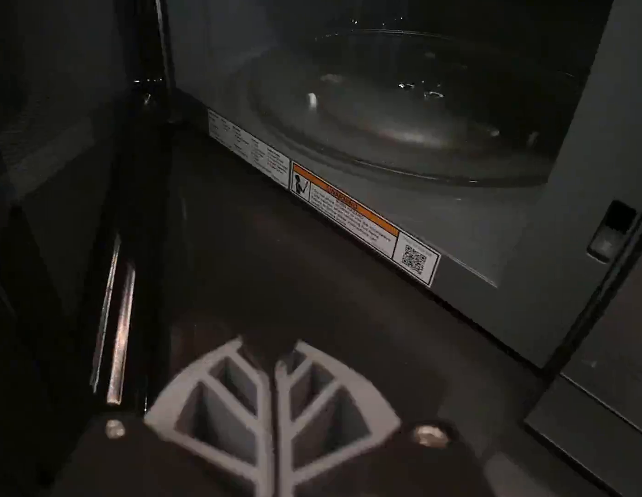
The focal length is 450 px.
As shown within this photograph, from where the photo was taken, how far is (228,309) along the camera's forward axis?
280 millimetres

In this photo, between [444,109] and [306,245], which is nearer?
[306,245]

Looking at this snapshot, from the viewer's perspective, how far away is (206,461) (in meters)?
0.072

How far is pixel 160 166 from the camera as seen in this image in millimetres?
371

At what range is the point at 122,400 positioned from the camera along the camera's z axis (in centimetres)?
17.5

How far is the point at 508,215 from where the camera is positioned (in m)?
0.291

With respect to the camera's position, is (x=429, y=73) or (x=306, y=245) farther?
(x=429, y=73)

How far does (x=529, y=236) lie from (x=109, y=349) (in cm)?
20.1

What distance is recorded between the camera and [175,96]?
1.408 feet

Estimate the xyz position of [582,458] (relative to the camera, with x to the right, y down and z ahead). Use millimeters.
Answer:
(124, 99, 205)

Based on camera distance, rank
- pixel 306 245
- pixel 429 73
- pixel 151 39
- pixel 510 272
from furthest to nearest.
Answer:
pixel 429 73, pixel 151 39, pixel 306 245, pixel 510 272

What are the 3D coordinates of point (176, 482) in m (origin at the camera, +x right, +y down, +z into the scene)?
(-0.021, 0.035, 0.063)

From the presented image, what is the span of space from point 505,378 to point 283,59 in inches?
14.24

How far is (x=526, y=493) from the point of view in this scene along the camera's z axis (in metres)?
0.211

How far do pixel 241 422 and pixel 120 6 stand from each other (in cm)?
39.2

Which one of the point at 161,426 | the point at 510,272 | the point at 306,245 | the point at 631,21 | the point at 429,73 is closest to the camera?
the point at 161,426

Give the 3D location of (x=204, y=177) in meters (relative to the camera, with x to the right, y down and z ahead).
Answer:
(-0.101, -0.063, 0.386)

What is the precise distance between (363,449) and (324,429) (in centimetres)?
1.4

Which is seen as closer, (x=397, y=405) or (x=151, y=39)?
(x=397, y=405)

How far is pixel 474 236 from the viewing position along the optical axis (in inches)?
10.90

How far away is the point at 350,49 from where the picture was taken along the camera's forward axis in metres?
0.487

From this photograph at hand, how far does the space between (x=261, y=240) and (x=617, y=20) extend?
0.811ft

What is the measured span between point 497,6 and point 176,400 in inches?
22.16
